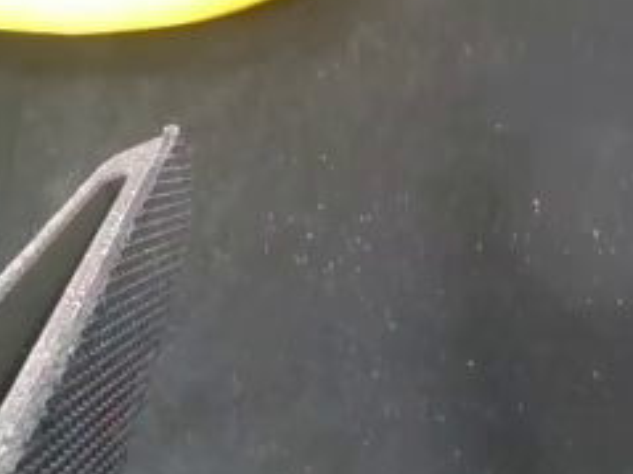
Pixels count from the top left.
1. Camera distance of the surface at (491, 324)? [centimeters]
Approximately 19.5 centimeters.
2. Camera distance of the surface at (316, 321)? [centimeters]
The surface at (316, 321) sits about 20.1 centimeters away.
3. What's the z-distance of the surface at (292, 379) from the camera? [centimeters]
I'd estimate 19.7 centimeters.
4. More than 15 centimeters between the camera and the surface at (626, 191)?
Yes.
